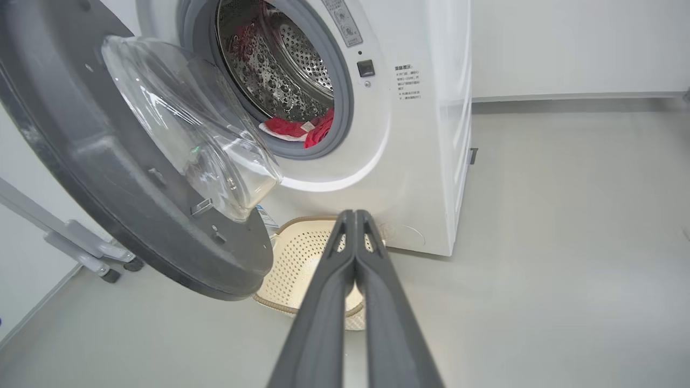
Of the surface at x=88, y=64 and the drum at x=281, y=65, which sits deeper in the scene?
Answer:
drum at x=281, y=65
What's the distance from my viewpoint to the surface at x=593, y=166, in metres? Digits only.
Answer:
0.63
What's the distance to the surface at x=540, y=103 from the camera position, in metres? Digits only.
Answer:
0.85
Is the surface at x=287, y=190 less than 0.3 m away from where the picture was taken? Reply YES or NO.
Answer:
NO
How far back from the lens is the surface at x=52, y=357, in metres? Digits only.
Answer:
0.71
what is the distance from camera to the surface at x=517, y=56 minus the distance to the surface at x=99, y=58
I need it in metres. Digits only.
Answer:
0.50
